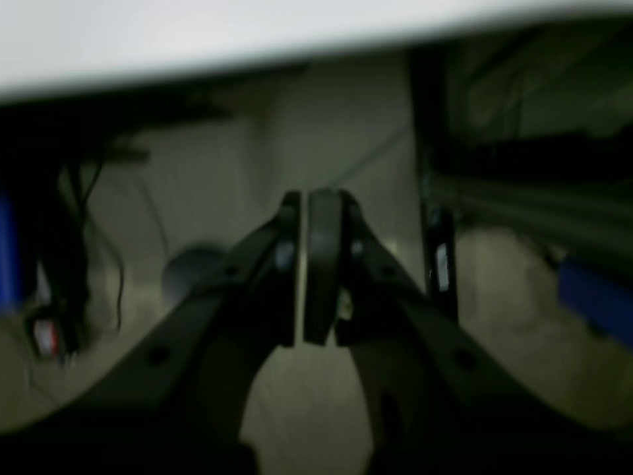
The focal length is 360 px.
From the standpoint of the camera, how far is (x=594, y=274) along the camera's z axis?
10.25 inches

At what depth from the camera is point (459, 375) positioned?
0.189 feet

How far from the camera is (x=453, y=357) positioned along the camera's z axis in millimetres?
61

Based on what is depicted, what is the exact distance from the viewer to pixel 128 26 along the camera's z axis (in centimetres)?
13.1

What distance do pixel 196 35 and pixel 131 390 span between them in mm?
123

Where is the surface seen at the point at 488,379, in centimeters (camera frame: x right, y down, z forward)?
(2.8, 2.3, 5.7)

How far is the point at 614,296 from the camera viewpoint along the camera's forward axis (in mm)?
235

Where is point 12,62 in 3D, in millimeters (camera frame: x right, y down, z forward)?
(-117, -68, 138)

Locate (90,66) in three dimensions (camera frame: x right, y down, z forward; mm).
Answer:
(-86, -65, 137)

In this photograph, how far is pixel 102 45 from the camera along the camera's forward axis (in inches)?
5.23

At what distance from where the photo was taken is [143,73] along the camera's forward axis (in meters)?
0.135

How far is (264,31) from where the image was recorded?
12.9 cm

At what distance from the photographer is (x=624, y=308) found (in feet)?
0.743
